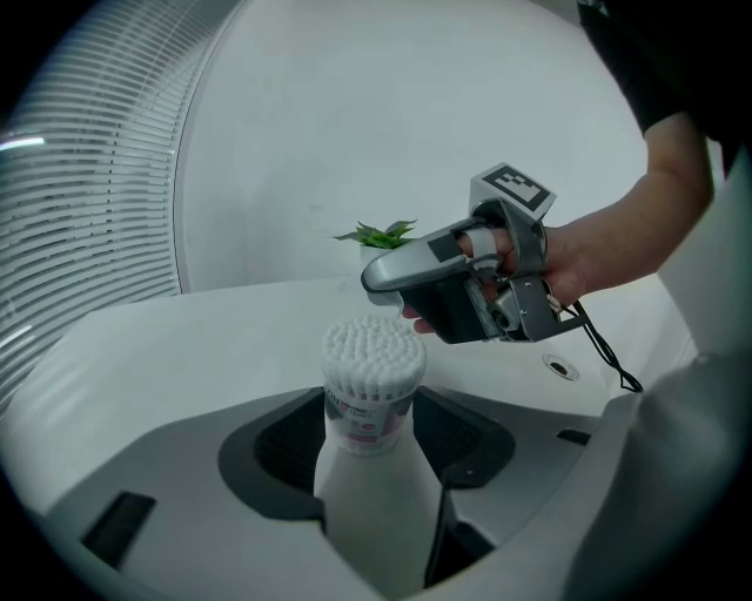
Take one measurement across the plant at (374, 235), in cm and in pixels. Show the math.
True span ≈ 15.4 cm
Edges: (335, 237), (404, 234)
Apparent span = sqrt((404 - 335)^2 + (237 - 234)^2) = 69 px
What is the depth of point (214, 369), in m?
0.140
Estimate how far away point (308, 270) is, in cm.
66.1
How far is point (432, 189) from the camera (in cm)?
50.1
